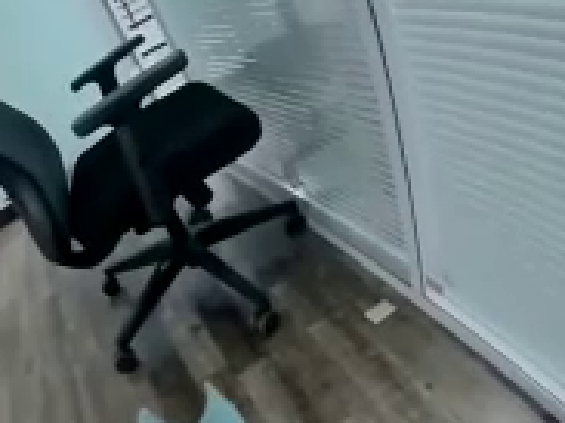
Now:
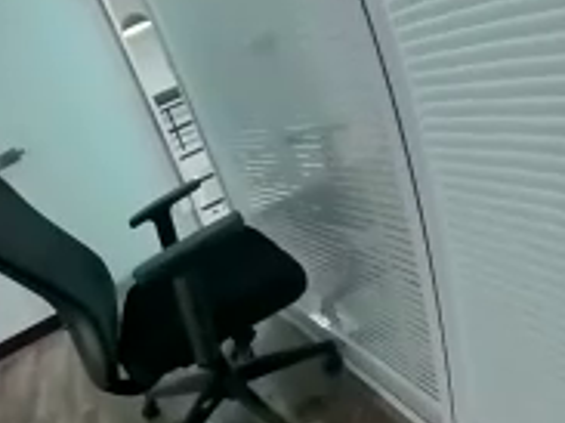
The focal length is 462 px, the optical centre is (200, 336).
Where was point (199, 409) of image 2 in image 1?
[159, 277]
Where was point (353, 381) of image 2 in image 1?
[317, 240]
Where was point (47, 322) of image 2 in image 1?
[2, 214]
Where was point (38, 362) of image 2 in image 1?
out of view
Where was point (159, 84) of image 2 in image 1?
out of view
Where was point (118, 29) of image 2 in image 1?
out of view
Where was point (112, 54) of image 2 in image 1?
out of view
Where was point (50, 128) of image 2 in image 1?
out of view
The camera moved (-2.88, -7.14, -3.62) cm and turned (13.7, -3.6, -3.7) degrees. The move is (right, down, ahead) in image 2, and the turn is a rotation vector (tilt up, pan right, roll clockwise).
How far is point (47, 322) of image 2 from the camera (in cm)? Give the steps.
Match in image 1: (2, 214)
Lens distortion: too large to triangulate
Estimated depth ≈ 272.0 cm
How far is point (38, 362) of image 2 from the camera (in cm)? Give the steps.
Match in image 1: out of view, so can't triangulate
Estimated depth ≈ 246.4 cm
